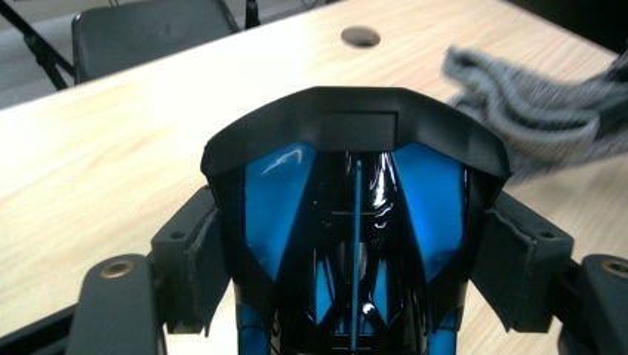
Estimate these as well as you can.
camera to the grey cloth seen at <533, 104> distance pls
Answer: 20.6 cm
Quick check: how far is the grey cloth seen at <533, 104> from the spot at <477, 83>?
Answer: 4.0 cm
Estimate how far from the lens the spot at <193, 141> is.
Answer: 28.6 cm
